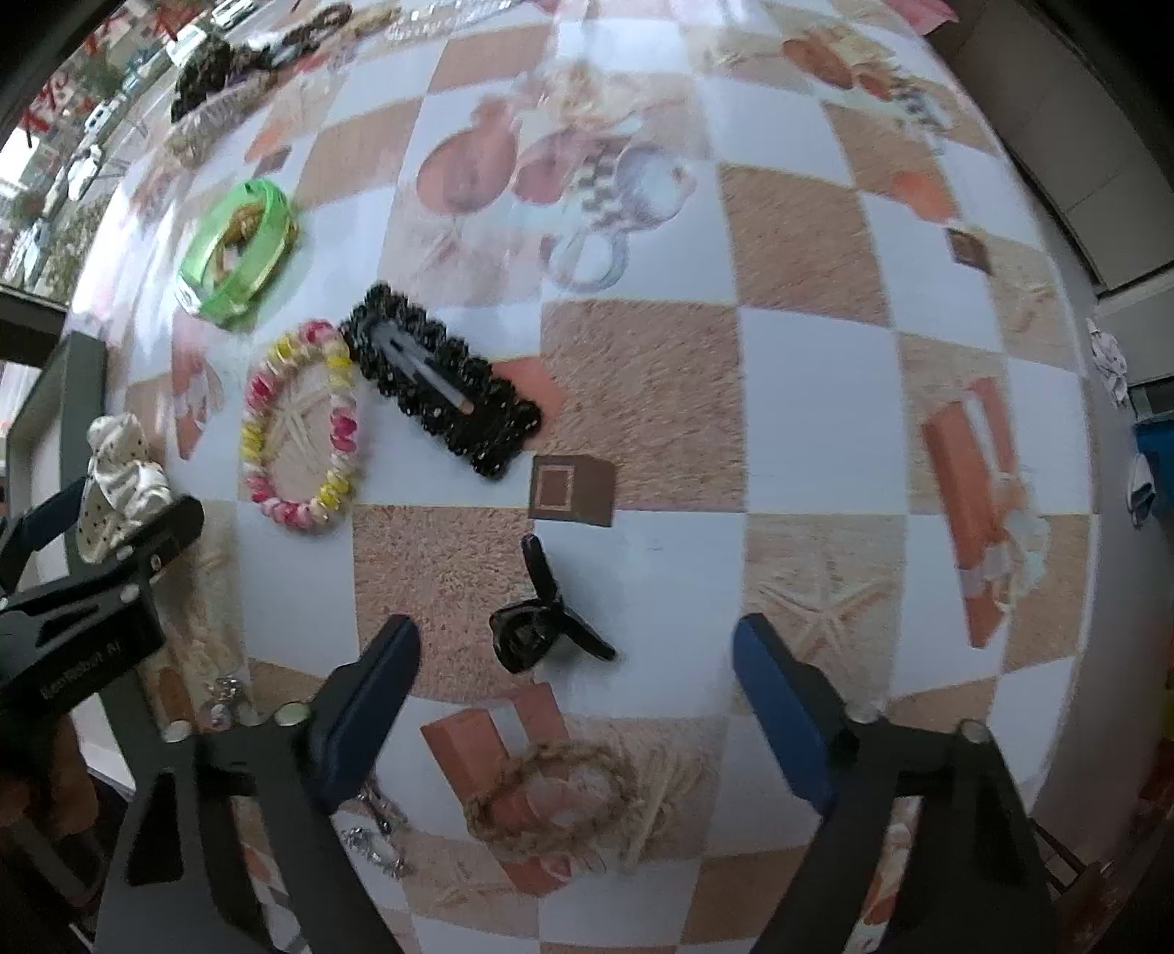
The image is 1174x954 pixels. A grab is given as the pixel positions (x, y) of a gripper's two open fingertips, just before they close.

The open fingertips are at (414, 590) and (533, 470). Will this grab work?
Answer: No

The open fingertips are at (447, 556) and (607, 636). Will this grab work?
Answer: No

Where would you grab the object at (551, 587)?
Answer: [[474, 656], [604, 578]]

